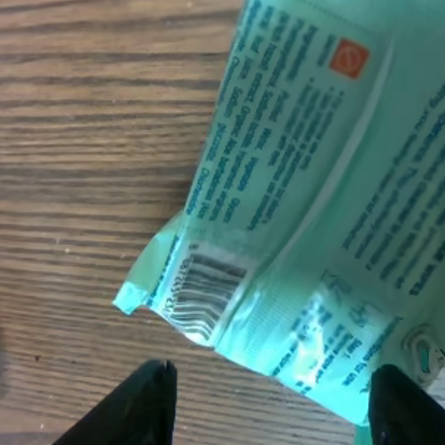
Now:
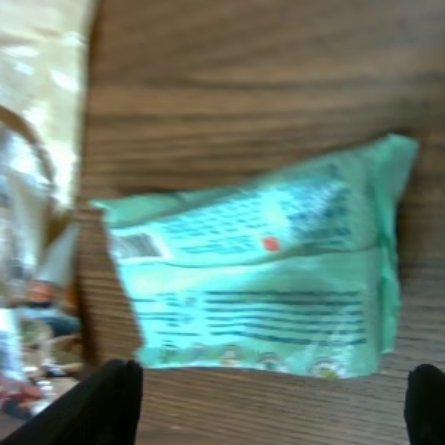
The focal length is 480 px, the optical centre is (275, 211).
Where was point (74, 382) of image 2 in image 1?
out of view
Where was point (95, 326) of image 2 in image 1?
out of view
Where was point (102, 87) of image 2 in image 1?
out of view
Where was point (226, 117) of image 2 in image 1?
out of view
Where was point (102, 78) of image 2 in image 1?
out of view
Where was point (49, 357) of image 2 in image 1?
out of view
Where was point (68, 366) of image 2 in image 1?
out of view
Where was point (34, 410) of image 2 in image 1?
out of view
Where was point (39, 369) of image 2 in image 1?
out of view
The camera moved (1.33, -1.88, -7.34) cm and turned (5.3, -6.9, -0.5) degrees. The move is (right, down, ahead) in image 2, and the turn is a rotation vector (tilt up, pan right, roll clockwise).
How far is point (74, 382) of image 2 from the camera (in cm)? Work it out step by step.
Match in image 1: out of view, so can't triangulate
Depth ≈ 22.7 cm
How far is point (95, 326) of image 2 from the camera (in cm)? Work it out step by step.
Match in image 1: out of view, so can't triangulate
Depth ≈ 23.5 cm
